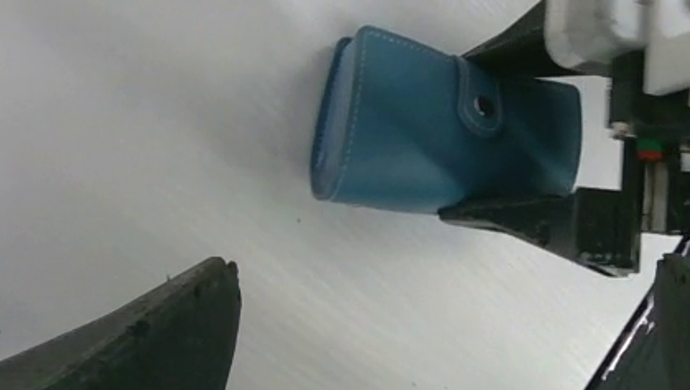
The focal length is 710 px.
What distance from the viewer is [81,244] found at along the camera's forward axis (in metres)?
0.277

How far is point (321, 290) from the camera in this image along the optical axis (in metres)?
0.305

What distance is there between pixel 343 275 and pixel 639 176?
0.151 m

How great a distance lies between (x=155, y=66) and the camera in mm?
284

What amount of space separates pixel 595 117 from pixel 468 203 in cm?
11.0

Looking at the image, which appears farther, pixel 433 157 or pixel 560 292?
pixel 560 292

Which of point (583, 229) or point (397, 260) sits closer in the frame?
point (583, 229)

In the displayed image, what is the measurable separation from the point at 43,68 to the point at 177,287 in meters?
0.176

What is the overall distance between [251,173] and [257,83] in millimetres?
37

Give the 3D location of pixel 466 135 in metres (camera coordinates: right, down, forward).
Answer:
(0.048, -0.023, 0.276)

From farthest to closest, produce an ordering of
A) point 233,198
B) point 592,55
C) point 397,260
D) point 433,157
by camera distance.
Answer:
point 397,260 > point 233,198 > point 433,157 > point 592,55

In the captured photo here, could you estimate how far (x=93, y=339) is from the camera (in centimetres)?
10.6

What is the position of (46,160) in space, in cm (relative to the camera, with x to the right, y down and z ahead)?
(-10.5, -1.3, 27.4)

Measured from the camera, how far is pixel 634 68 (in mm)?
137

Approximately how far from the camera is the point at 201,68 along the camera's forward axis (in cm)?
28.9

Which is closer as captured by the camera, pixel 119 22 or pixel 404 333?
pixel 119 22

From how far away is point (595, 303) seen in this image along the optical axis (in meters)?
0.350

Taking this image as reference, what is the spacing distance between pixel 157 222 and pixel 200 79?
0.189 feet

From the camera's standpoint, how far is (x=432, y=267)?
1.052 ft

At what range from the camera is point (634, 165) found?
0.609ft

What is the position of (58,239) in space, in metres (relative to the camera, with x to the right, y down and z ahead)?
(-0.102, 0.016, 0.275)

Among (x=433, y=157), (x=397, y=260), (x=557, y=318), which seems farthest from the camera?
(x=557, y=318)

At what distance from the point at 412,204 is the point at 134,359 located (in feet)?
0.612
